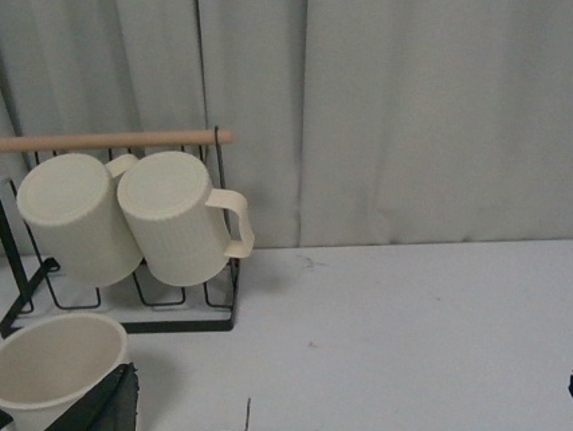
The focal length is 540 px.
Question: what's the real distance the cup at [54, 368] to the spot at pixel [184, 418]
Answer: about 11 centimetres

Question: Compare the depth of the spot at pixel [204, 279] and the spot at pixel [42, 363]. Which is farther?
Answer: the spot at pixel [204, 279]

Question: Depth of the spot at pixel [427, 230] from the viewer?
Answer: about 63 centimetres

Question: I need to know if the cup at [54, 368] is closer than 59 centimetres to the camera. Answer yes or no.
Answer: yes

